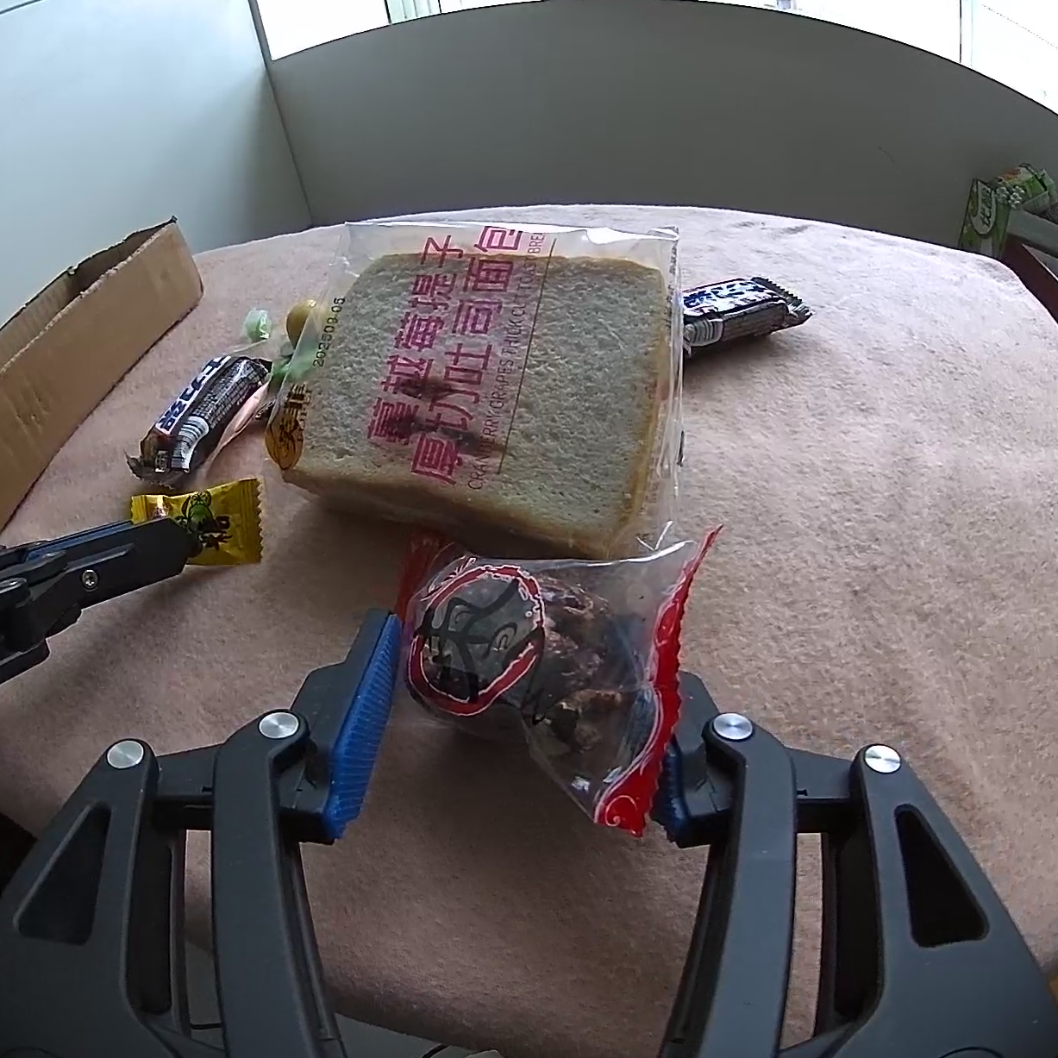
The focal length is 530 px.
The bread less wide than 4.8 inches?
Yes.
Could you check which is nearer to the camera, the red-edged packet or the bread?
The red-edged packet.
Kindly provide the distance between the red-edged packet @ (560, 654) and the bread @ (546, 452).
2.0 inches.
